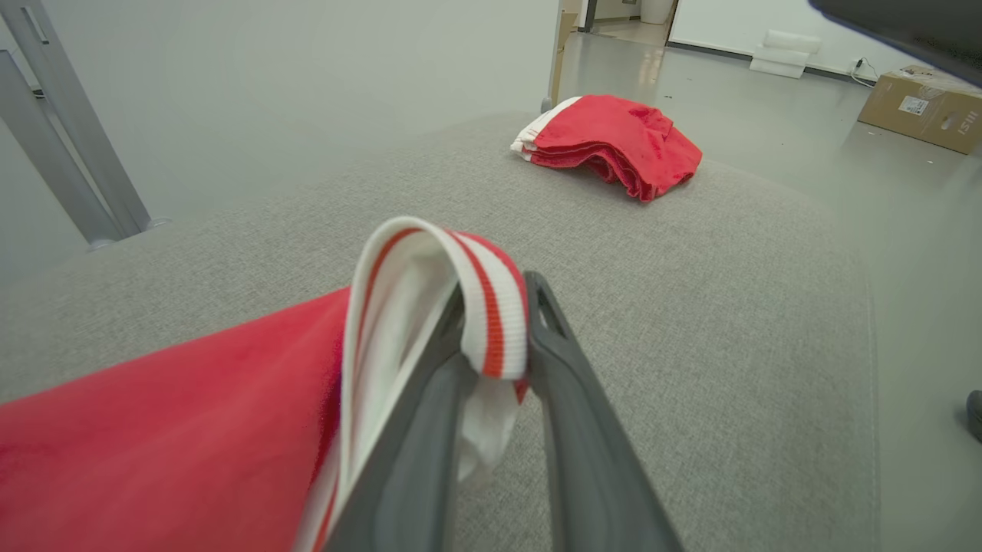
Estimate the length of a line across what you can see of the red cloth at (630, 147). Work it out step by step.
Actual size ~ 15.0 cm
Endpoints: (551, 120), (694, 170)
Apparent size = sqrt((694 - 551)**2 + (170 - 120)**2) = 151 px
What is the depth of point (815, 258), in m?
0.299
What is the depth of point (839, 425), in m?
0.193
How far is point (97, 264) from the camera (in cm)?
23.7
